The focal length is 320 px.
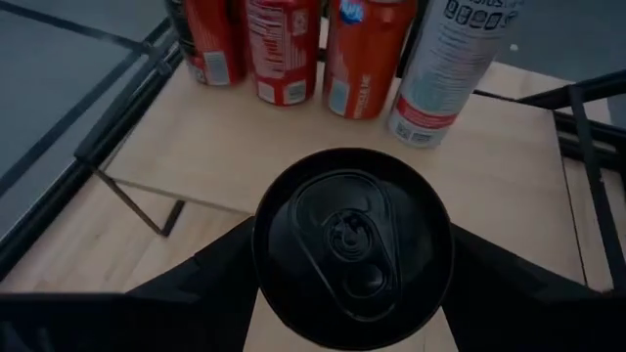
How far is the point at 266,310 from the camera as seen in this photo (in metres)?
0.355

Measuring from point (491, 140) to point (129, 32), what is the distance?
2.182m

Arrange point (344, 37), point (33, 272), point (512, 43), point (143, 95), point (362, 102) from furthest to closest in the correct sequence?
point (512, 43), point (33, 272), point (143, 95), point (362, 102), point (344, 37)

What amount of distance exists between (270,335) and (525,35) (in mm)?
2553

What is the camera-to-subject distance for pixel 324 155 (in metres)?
0.093

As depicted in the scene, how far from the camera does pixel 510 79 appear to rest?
572 mm

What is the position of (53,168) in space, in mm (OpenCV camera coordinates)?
(-1154, -45, 1383)

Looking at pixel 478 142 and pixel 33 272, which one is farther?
pixel 33 272

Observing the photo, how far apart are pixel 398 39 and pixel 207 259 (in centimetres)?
22.1

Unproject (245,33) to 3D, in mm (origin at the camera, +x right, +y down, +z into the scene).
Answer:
(-56, -118, 257)

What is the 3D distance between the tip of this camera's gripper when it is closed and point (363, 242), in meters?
0.026

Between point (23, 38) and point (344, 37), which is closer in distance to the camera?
point (344, 37)

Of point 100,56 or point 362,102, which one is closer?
point 362,102

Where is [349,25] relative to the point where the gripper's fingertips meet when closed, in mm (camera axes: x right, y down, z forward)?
(15, -129, 117)

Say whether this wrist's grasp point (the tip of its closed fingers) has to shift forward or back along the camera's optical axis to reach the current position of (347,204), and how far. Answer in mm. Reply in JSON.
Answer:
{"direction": "back", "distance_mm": 21}

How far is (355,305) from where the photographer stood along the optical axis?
0.079 m

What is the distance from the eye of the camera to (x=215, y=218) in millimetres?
409

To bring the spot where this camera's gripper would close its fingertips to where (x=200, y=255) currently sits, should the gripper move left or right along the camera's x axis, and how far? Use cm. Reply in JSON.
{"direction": "left", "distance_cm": 3.8}

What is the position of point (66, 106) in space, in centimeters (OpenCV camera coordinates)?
(-124.2, -36.3, 156.4)

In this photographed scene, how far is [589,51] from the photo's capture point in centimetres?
204.8

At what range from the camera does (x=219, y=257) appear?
0.241 ft

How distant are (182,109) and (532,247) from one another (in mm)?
338

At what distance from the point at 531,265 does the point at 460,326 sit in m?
0.024

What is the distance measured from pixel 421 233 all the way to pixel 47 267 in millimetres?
452

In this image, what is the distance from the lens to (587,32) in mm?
2149

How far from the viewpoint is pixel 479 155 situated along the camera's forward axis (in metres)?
0.302

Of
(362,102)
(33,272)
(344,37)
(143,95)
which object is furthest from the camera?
(33,272)
